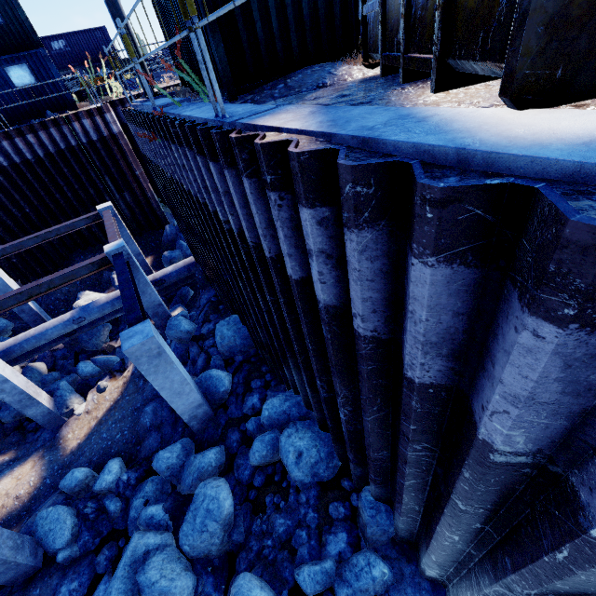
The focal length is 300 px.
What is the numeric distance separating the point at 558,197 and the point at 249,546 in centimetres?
693

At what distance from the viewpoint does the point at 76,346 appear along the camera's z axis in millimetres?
13125

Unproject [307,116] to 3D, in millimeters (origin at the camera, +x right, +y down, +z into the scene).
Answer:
(80, -1489, 2449)

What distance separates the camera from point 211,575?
559cm

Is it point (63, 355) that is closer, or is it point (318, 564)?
point (318, 564)

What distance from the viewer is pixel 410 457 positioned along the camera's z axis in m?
2.60

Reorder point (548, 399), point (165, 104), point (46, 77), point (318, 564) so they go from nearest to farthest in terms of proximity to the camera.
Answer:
point (548, 399)
point (318, 564)
point (165, 104)
point (46, 77)

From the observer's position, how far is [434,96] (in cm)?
228

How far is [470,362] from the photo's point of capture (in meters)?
1.58

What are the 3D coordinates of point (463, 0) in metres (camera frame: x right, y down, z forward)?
(1.01, -1.82, 1.82)

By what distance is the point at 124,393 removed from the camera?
10281mm

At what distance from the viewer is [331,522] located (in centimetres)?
506

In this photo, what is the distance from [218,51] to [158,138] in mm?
2404

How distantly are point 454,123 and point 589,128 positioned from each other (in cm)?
56

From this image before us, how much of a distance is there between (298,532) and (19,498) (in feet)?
29.8

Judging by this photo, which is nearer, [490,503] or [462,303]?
[462,303]

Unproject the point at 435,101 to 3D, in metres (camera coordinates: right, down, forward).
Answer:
(1.00, -1.42, 2.16)

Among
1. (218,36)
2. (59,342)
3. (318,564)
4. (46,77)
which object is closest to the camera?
(218,36)

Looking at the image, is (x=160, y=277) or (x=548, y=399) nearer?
(x=548, y=399)

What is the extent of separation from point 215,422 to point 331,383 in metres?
5.00

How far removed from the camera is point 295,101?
11.3 ft

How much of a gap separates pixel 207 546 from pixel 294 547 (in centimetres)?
183

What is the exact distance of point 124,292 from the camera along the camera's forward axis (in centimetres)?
741
